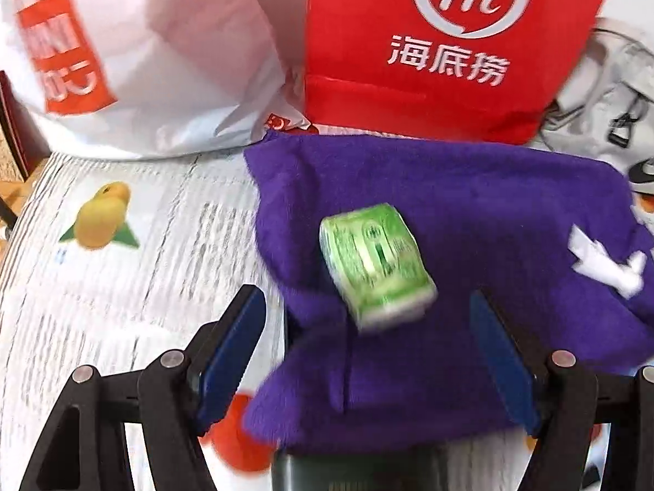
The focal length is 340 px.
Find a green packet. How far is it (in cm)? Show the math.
Pixel: (376, 263)
Edges: (352, 211), (401, 322)
Span in pixels = sqrt((401 - 352)^2 + (322 - 211)^2) = 121 px
Actual span ≈ 7.7 cm
Depth = focal length * actual span / span in pixels = 340 * 7.7 / 121 = 21.6 cm
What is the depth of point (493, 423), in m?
0.148
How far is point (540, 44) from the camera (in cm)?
22.3
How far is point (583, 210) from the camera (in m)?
0.289
